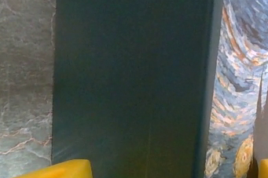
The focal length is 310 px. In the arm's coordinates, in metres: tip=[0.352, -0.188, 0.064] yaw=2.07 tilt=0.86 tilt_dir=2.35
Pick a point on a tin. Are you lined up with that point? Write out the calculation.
Tin: at (134, 68)
Spot straight below the gripper: (172, 174)
Error right in the picture: about -0.009 m
Error up in the picture: about 0.034 m
Picture right, in the arm's axes = (cos(yaw), sin(yaw)) = (cos(2.07), sin(2.07)) = (-0.479, 0.878)
Picture up, in the arm's axes = (-sin(yaw), cos(yaw)) = (-0.878, -0.479)
Move = error right * picture right + error up * picture up = -0.009 * (-0.479, 0.878) + 0.034 * (-0.878, -0.479) = (-0.026, -0.024) m
New position = tip + move = (0.352, -0.188) + (-0.026, -0.024) = (0.326, -0.212) m
Distance to move = sqrt((-0.026)^2 + (-0.024)^2) = 0.035 m
Lined up (within 0.02 m)? 0.035 >= 0.02, so no
